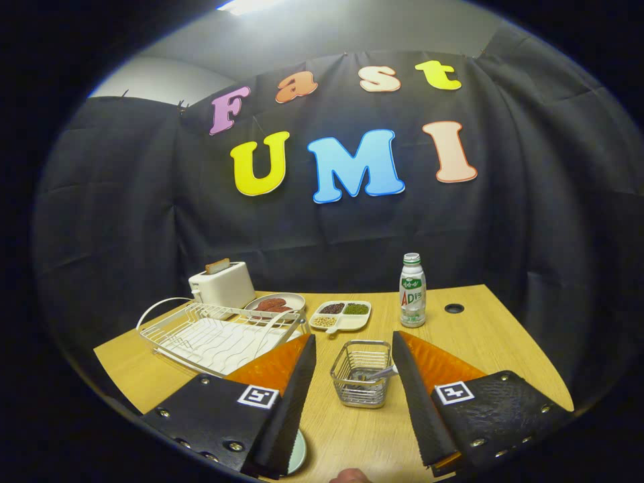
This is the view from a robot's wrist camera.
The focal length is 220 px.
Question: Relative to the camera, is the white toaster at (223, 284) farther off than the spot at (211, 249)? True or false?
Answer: false

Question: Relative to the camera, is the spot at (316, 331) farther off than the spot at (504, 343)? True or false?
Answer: true

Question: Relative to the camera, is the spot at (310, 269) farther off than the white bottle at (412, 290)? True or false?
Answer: true

